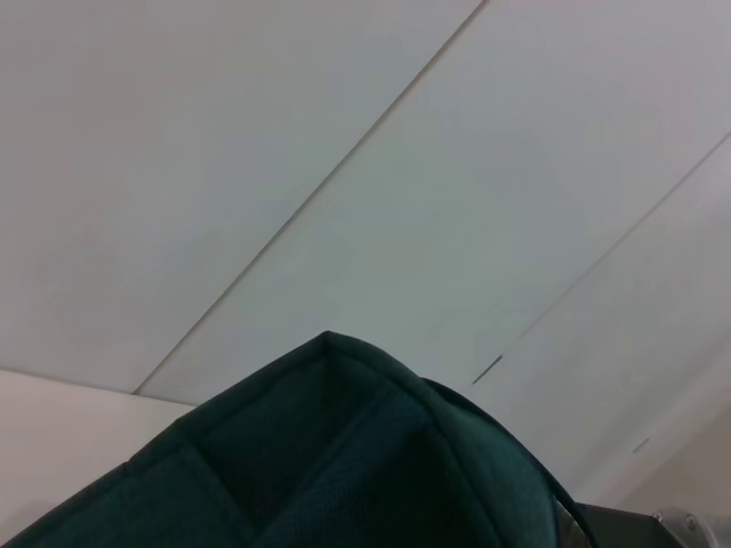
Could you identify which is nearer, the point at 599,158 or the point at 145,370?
the point at 145,370

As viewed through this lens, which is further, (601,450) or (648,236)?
(601,450)

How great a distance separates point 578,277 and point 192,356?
1.362 feet

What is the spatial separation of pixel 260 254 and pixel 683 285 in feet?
2.168

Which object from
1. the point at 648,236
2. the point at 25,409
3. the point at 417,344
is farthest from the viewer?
the point at 648,236

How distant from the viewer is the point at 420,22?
1.254 feet

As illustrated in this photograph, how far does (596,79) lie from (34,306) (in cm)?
39.8

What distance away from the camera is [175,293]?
41.9 cm

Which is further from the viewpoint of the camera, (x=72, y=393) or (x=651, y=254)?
(x=651, y=254)

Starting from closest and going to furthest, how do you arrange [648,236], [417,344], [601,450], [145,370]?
[145,370] → [417,344] → [648,236] → [601,450]

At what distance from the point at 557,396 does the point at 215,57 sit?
0.721m

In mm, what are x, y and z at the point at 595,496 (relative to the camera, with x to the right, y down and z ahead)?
(491, 454, 1457)

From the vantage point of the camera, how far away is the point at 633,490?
167.2 centimetres

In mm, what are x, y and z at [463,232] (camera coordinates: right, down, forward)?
(81, -35, 539)

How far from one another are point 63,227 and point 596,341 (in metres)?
0.680

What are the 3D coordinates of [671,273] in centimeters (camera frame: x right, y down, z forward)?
(37.3, -0.5, 84.0)

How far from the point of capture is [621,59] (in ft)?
1.653

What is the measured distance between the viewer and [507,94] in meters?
0.460

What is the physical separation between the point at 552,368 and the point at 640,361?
24.2 cm

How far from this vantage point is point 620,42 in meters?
0.490

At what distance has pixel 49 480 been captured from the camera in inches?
14.00

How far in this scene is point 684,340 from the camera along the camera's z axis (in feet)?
3.481

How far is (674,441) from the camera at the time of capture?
154.4 centimetres
